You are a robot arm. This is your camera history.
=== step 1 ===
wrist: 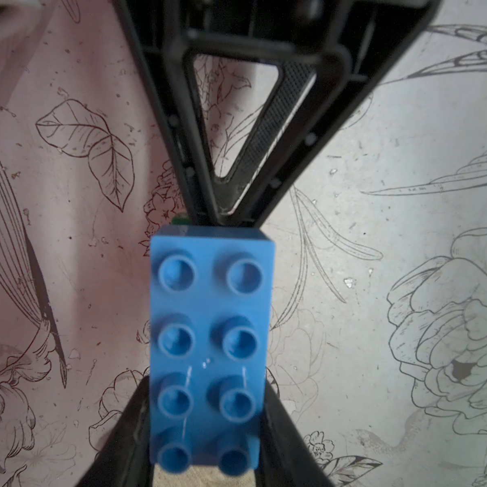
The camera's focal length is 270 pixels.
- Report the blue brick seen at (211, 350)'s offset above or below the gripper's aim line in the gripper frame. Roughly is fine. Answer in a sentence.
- Offset is 1 inch up.
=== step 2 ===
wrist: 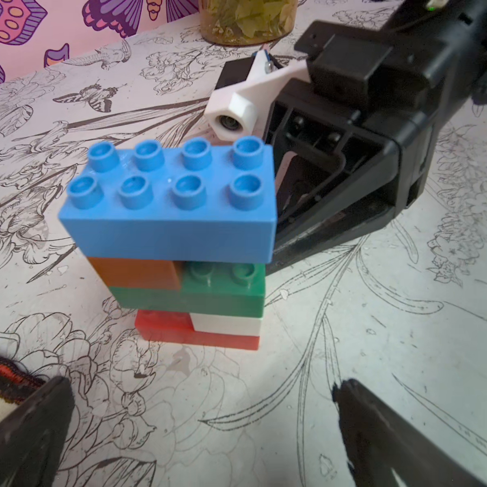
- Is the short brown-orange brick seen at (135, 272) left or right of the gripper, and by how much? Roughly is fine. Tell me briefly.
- Around 1 inch to the left.
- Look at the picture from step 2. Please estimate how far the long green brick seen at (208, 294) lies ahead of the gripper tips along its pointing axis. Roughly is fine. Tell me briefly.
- About 1 inch along the axis.
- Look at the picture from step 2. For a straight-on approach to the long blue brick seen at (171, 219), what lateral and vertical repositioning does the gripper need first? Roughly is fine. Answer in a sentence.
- Go 0 inches to the left and 2 inches up.
